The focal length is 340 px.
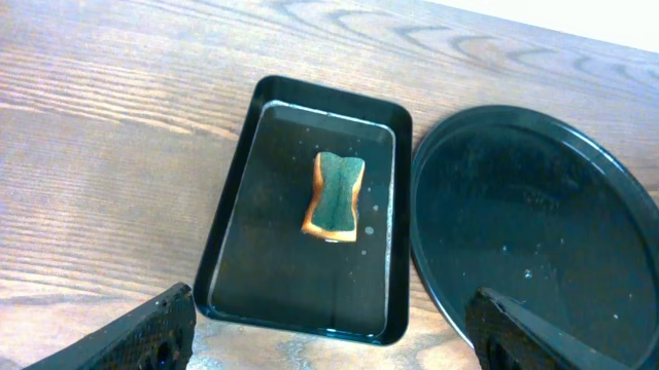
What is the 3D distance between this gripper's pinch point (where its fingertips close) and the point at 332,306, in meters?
0.24

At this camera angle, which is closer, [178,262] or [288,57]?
[178,262]

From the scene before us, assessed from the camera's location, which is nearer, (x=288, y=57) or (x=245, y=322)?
(x=245, y=322)

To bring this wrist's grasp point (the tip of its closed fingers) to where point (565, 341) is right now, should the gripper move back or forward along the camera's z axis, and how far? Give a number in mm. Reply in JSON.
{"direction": "back", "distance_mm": 32}

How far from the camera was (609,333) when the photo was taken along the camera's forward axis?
36.3cm

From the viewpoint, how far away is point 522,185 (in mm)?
433

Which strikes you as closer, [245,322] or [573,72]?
[245,322]

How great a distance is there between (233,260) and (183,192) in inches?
3.56

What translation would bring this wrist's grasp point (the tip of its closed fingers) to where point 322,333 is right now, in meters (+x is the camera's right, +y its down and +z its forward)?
(-0.008, 0.103, 0.213)

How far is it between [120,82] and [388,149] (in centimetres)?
32.9

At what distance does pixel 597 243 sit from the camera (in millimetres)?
415

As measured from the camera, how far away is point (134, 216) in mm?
326

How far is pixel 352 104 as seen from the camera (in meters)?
0.41

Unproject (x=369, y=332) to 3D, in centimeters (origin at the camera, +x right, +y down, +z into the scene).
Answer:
(3.5, 14.0, 31.7)

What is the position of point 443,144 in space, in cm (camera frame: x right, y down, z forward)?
(14.5, -5.4, 43.6)

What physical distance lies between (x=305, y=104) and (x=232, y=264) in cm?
21.0

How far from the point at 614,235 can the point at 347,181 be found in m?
0.36

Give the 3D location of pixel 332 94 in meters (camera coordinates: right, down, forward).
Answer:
(0.000, -0.109, 0.398)

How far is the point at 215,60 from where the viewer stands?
43.2cm

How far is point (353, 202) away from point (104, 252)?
24.1 cm

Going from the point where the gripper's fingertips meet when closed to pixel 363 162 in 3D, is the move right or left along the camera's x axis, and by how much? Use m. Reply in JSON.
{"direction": "right", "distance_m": 0.036}

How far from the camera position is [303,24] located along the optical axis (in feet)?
1.62

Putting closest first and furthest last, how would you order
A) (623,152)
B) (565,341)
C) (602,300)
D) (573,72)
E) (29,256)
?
(565,341)
(29,256)
(602,300)
(623,152)
(573,72)

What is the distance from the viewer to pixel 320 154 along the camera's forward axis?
0.36 meters

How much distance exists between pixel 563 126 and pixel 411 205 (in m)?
0.28

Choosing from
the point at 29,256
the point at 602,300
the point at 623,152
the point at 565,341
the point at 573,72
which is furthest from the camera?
the point at 573,72

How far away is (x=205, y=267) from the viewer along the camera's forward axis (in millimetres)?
299
